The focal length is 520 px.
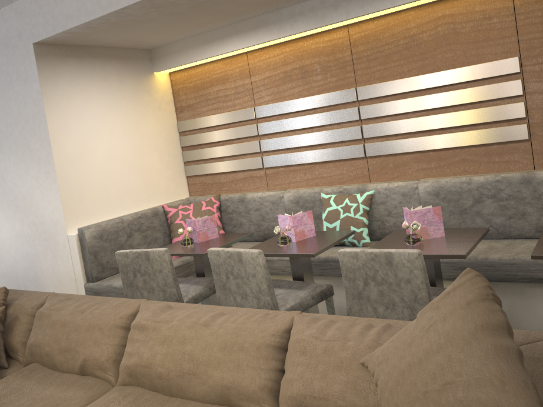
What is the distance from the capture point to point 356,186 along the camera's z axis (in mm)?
3655

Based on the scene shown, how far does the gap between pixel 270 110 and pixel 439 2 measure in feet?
4.84

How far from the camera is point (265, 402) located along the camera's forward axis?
176cm

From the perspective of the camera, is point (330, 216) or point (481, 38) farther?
point (330, 216)

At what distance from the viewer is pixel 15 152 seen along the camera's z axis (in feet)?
12.8

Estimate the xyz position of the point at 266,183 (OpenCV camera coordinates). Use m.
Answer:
(-0.04, -0.17, 4.27)

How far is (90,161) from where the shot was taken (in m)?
3.91

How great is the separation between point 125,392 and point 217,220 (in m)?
2.20

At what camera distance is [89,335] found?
230cm

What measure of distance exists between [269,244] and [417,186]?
41.8 inches

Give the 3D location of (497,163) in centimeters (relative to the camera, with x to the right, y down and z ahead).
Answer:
(142, -25, 325)

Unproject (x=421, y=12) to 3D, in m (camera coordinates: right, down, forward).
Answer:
(0.98, -1.25, 3.30)

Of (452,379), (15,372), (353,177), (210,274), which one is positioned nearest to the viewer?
(452,379)

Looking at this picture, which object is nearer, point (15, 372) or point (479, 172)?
point (15, 372)

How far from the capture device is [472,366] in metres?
1.17

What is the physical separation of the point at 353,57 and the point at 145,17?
145 cm

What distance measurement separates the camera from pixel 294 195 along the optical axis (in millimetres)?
3932

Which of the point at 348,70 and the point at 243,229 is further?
the point at 243,229

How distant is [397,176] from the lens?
11.9ft

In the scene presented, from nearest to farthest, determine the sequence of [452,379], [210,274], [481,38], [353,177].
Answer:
1. [452,379]
2. [481,38]
3. [210,274]
4. [353,177]

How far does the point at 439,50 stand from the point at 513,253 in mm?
1355

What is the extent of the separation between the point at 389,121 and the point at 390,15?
71cm

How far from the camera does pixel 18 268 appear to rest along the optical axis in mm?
4184
